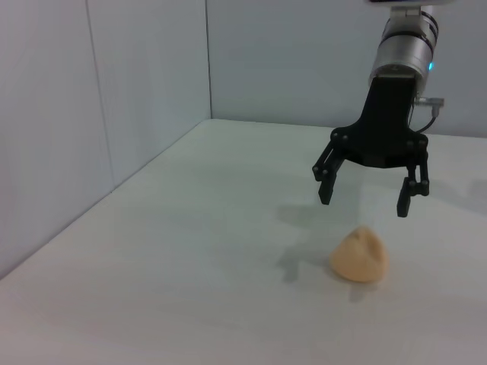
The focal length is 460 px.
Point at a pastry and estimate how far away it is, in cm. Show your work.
Position in the image: (359, 256)
Edge pixels: (342, 240), (381, 279)
Apparent size = sqrt((381 - 342)**2 + (279 - 240)**2) = 55 px
Physical size ~ 5.6 cm
Depth = focal length * physical size / apparent size = 460 * 5.6 / 55 = 46.8 cm
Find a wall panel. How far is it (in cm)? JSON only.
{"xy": [92, 114], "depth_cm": 61.3}
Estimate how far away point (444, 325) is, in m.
0.426
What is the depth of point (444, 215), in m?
0.608
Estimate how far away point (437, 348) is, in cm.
40.1
